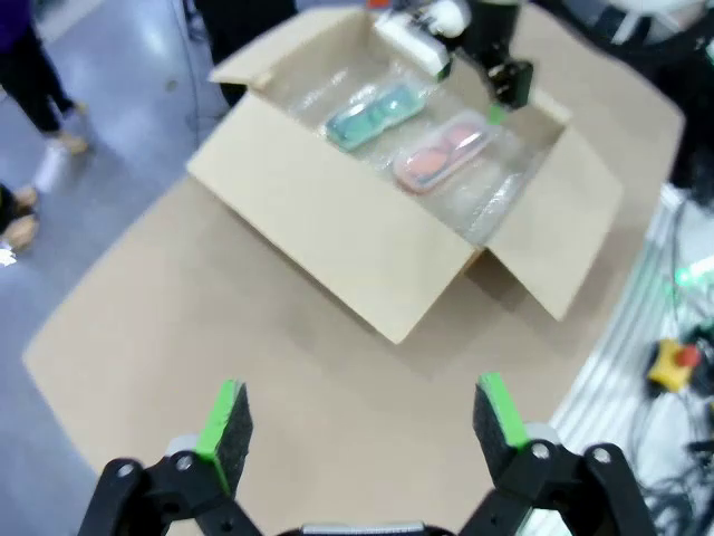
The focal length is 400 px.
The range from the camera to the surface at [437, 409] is 450 millimetres.
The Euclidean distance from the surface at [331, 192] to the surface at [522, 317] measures 287 millimetres.
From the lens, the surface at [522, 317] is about 491 millimetres away.
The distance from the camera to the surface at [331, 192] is 436 millimetres.
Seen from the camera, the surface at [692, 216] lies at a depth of 724 millimetres.
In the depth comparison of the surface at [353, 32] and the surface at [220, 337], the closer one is the surface at [220, 337].
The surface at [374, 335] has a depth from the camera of 476 millimetres.
